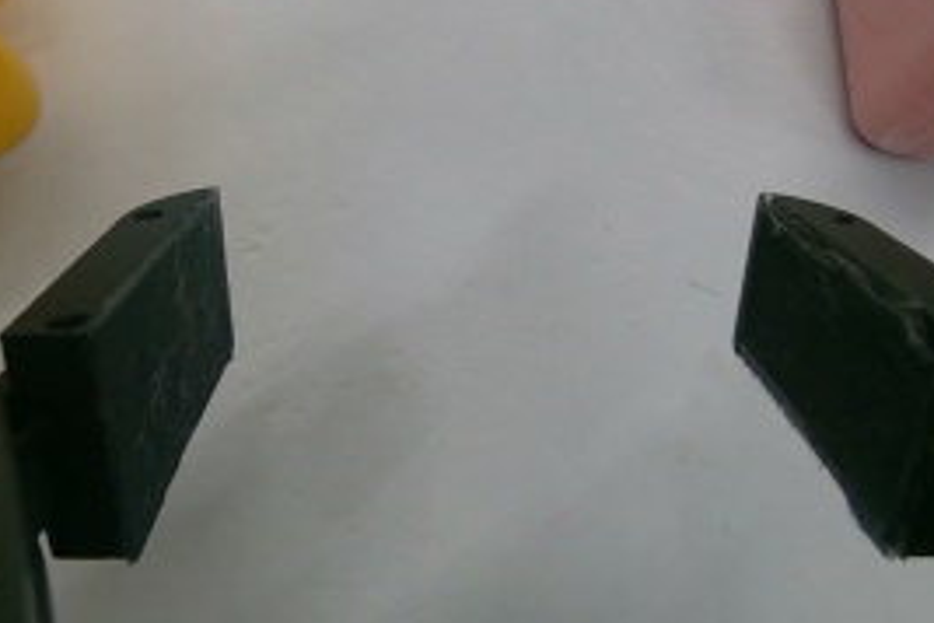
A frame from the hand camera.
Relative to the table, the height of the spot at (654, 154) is 0 centimetres.
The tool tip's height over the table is 4 centimetres.
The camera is 13 centimetres above the table.
